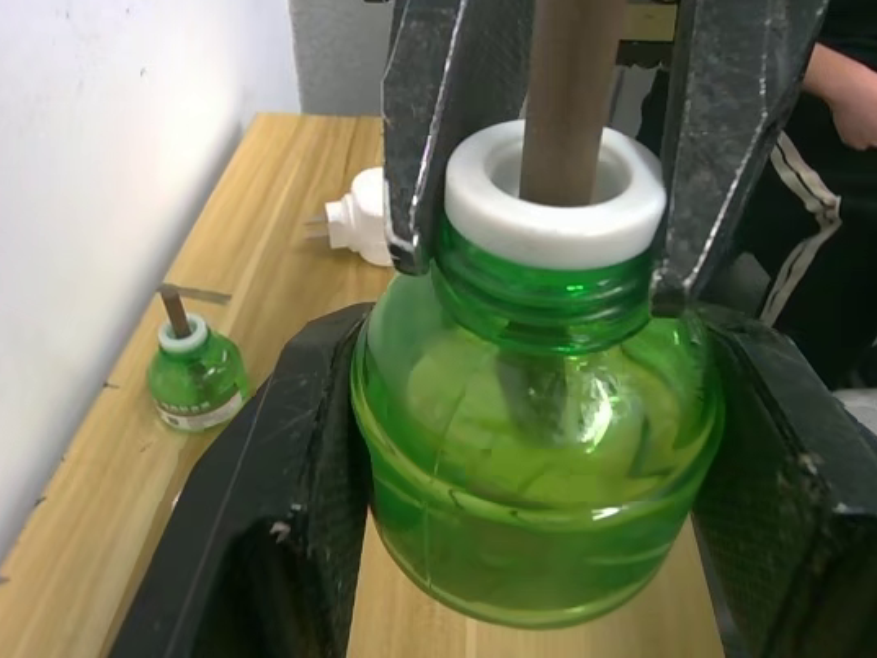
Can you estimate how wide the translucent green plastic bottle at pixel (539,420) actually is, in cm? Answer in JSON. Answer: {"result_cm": 3.9}
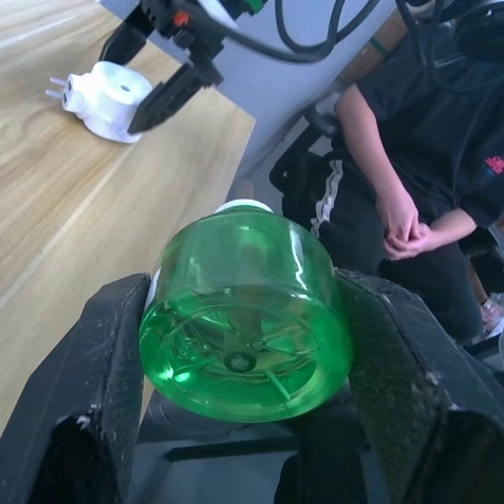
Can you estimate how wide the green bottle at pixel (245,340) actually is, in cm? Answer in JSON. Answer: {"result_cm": 4.2}
